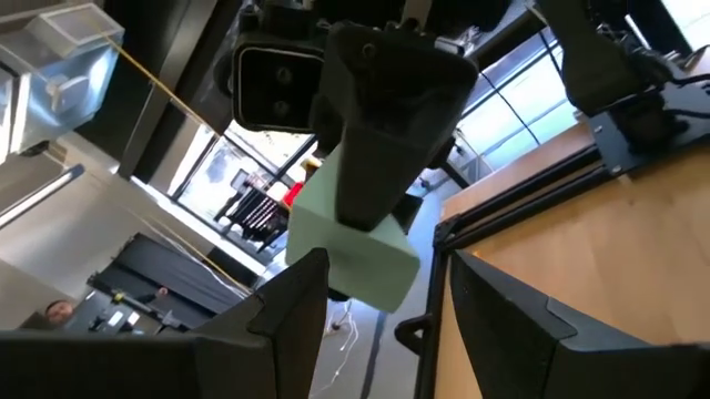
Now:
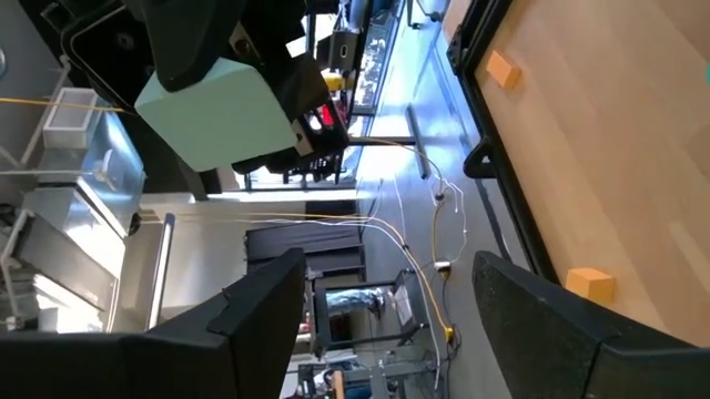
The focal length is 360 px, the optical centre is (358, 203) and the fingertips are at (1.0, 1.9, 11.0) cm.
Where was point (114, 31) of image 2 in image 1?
[282, 63]
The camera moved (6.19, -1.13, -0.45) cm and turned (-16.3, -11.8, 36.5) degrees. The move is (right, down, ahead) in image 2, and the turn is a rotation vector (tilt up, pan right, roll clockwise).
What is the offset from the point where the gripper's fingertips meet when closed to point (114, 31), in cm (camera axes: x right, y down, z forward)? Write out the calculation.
Same point in image 1: (282, 63)
Lens distortion: small
Corrected for the turn = (282, 63) rotated by (16.3, 11.8, -36.5) degrees = (240, 6)
Parallax in x = 240 - 114 = 126 px
Pixels from centre = 240 - 358 = -118 px
Depth = (focal length * move right - pixels from centre * move ahead) / parallax = (360 * 6.19 - (-118) * (-0.45)) / 126 = (2228.4 - 53.1) / 126 = 2175.3 / 126 = 17.3 cm
Right of the camera: about -11.9 cm
Down from the camera: about -8.4 cm
From the fingertips = (right, down, depth) - fingertips = (-11.9, -8.4, 17.3) - (1.0, 1.9, 11.0) = (-12.9, -10.3, 6.3) cm
Between the fingers? no
